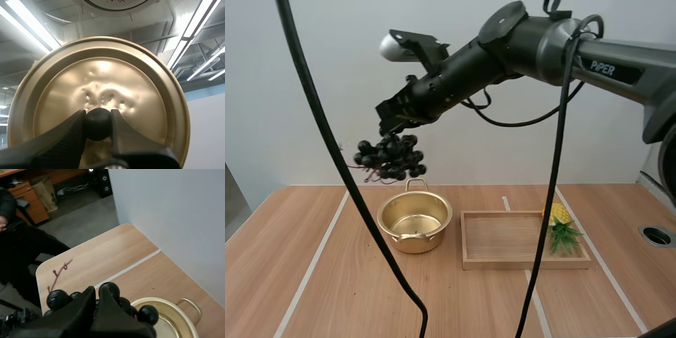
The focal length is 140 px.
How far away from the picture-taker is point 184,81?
14.976 ft

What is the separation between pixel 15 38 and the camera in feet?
5.97

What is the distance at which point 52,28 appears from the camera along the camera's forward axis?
6.322 feet

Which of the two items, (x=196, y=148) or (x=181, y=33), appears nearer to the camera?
(x=196, y=148)

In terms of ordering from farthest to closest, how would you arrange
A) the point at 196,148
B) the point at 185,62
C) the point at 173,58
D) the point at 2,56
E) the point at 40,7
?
the point at 185,62 → the point at 173,58 → the point at 2,56 → the point at 40,7 → the point at 196,148

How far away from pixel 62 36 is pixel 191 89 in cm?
417.8

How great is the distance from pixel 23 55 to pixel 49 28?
2.156 feet

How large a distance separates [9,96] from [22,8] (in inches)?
128.24

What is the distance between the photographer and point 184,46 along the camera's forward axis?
218.1cm

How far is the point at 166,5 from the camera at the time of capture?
1.71 meters

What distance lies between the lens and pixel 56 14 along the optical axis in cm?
184.6

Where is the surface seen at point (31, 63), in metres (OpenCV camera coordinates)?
(-1.444, -0.355, 2.344)

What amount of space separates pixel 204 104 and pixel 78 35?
6.343 feet

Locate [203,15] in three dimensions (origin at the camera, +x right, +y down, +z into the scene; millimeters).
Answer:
(968, -753, 1481)

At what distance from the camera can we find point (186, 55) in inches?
133.85

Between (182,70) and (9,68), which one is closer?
(9,68)

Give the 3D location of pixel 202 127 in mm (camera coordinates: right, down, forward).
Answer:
(280, 139, 434)

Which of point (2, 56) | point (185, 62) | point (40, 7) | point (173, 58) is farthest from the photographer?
point (185, 62)

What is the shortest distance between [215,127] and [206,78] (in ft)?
15.95

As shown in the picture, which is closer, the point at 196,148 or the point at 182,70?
the point at 196,148

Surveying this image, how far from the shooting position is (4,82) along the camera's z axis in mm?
2776

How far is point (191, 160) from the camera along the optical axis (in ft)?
1.38

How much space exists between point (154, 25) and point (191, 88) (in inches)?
132.92
